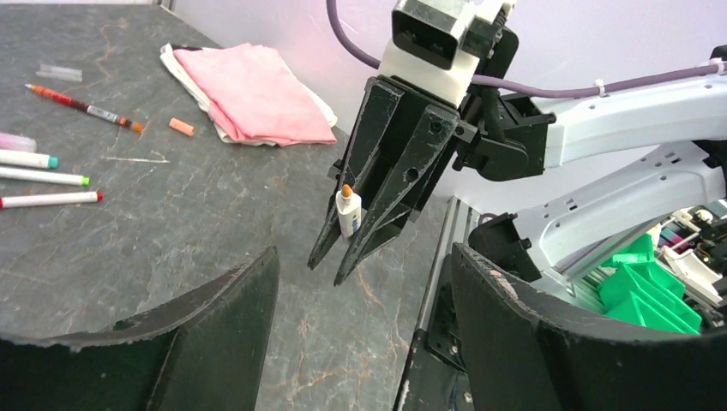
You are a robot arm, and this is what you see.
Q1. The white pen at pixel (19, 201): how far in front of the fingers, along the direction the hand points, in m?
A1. 0.130 m

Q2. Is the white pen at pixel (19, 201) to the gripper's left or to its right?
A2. Left

